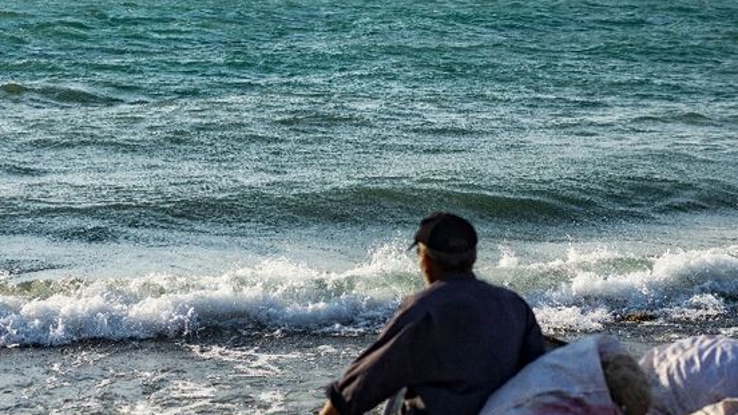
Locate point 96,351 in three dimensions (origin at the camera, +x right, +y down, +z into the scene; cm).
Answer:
(-177, 94, 936)

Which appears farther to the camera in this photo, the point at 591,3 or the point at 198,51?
the point at 591,3

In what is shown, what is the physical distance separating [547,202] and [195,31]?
984 inches

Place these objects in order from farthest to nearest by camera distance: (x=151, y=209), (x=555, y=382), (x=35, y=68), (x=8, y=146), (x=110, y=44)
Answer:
1. (x=110, y=44)
2. (x=35, y=68)
3. (x=8, y=146)
4. (x=151, y=209)
5. (x=555, y=382)

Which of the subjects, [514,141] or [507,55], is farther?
[507,55]

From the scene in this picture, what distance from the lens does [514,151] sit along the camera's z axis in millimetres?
17477

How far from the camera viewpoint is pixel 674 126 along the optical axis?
2033 cm

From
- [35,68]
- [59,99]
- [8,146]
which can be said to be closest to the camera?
[8,146]

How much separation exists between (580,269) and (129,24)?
29990mm

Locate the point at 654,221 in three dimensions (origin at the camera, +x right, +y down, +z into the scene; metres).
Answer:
(2.78, 0.14, 13.73)

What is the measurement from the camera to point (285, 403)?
8.03 m

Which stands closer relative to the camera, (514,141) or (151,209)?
(151,209)

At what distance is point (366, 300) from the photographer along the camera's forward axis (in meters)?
10.3

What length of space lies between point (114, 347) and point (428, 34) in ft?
92.8

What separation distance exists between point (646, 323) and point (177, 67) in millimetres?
19407

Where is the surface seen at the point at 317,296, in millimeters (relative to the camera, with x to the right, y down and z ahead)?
(-374, 648, 10401)

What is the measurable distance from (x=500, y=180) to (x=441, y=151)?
2.55 metres

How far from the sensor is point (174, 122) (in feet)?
66.0

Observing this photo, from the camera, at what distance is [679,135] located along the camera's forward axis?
19.3 m

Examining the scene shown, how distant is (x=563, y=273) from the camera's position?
11098mm

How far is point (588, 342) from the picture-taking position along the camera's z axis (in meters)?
4.71

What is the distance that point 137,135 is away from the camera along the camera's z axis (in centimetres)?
1892

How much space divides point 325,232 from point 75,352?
4.18 meters
